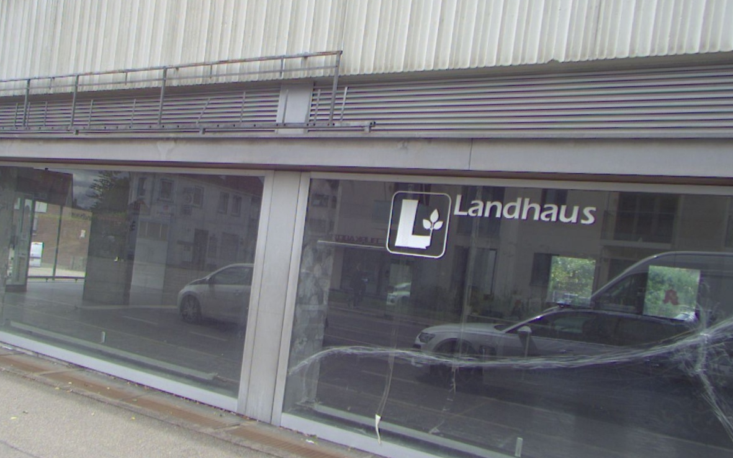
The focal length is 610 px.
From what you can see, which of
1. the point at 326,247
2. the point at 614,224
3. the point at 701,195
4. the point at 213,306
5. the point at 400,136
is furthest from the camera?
the point at 614,224

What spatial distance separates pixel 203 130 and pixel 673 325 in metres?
11.8

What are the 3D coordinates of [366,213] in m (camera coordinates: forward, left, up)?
(18.00, 0.05, 0.43)

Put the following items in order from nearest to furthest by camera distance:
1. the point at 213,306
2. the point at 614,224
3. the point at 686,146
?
1. the point at 686,146
2. the point at 213,306
3. the point at 614,224

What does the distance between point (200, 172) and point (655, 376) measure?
11623mm

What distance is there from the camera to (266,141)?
5393mm

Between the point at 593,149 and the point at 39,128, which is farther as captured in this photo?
the point at 39,128

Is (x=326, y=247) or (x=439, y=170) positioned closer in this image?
(x=439, y=170)

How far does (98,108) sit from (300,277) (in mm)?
3295

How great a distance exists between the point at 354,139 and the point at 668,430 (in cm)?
544

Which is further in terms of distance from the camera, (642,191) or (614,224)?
(614,224)

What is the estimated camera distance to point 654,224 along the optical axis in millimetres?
14357

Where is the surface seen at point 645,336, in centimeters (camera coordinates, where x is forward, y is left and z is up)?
(1415, -599, -227)

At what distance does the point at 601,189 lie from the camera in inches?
182

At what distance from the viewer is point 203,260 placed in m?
12.3

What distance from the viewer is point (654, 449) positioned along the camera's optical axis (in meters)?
6.43

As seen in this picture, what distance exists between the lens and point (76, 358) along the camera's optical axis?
6.60m

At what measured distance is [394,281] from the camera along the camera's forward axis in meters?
20.7

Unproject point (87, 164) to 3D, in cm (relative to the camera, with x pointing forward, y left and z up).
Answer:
(680, 322, 73)

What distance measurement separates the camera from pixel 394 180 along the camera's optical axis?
5229 mm

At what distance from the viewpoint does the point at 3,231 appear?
7.86 metres

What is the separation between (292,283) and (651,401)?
22.4 feet

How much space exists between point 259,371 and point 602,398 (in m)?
5.98
